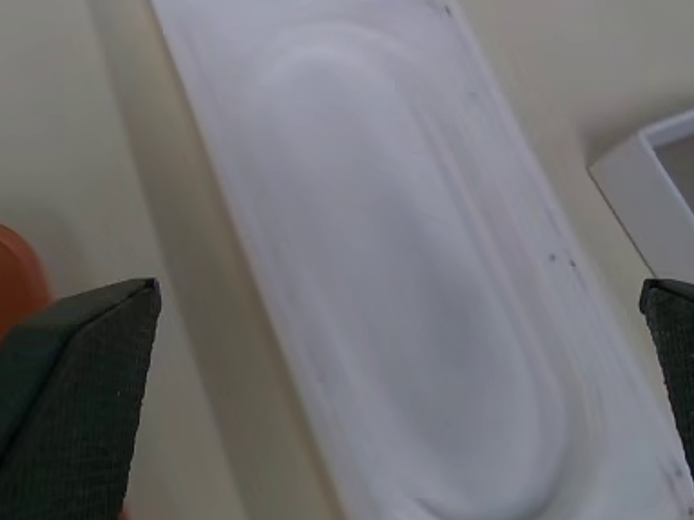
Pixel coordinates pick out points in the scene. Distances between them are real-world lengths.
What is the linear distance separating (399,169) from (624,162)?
0.075 meters

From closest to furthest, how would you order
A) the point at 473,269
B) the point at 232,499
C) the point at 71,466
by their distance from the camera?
the point at 71,466 → the point at 232,499 → the point at 473,269

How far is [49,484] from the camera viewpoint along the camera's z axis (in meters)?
0.066

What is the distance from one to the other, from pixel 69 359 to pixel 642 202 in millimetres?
190

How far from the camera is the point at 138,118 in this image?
0.562 ft

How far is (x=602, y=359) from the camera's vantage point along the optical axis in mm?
196

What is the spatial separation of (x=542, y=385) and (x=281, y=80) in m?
0.106

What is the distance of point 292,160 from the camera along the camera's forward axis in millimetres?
184

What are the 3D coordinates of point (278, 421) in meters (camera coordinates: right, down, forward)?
(-0.015, 0.035, 0.155)

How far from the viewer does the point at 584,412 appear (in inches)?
7.35

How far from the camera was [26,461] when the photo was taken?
0.201 feet

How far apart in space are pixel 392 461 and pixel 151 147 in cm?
9.2

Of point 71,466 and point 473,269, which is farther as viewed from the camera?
point 473,269

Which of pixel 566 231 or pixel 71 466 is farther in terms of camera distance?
pixel 566 231

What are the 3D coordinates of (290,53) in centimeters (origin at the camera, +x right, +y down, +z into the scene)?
(-1.6, -5.8, 19.7)

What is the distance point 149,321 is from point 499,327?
109 mm

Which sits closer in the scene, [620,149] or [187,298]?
[187,298]

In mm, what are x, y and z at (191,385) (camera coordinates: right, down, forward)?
(-33, 26, 150)

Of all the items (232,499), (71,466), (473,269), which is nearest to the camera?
(71,466)

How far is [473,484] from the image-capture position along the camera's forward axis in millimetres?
167

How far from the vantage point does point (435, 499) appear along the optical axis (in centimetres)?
16.2

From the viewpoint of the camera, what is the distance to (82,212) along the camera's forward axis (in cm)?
15.6

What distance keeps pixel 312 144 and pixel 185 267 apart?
0.165 feet
